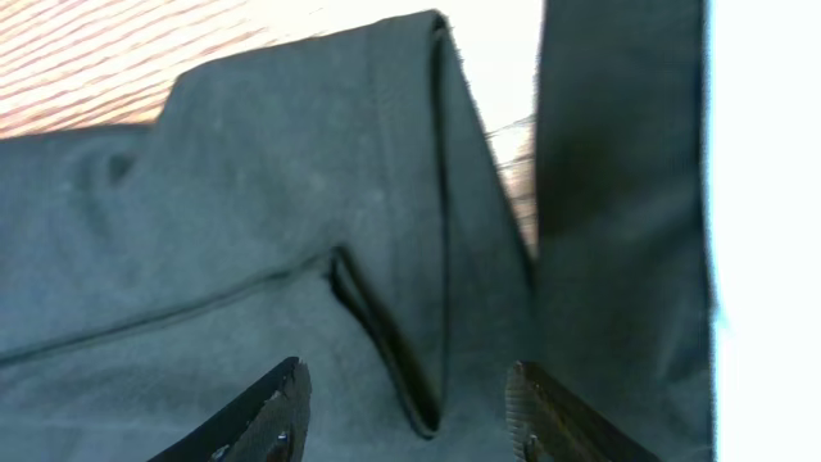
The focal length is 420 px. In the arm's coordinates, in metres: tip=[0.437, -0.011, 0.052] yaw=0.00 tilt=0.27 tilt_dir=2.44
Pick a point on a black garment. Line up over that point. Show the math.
Black garment: pixel (272, 226)
Spot straight below the gripper: (440, 287)
Gap right in the picture ≈ -0.064 m
Gap up in the picture ≈ 0.018 m
Picture right, in the arm's axes = (cos(yaw), sin(yaw)) = (cos(0.00), sin(0.00)) = (1.000, 0.000)
Picture up, in the arm's axes = (-sin(yaw), cos(yaw)) = (0.000, 1.000)
Move = gap right × picture right + gap up × picture up = -0.064 × (1.000, 0.000) + 0.018 × (0.000, 1.000) = (-0.064, 0.018) m
Target = tip + move = (0.437, -0.011) + (-0.064, 0.018) = (0.373, 0.007) m
Distance to move = √((-0.064)² + 0.018²) = 0.066 m
Lined up before the move (within 0.02 m)? 0.066 ≥ 0.02, so no
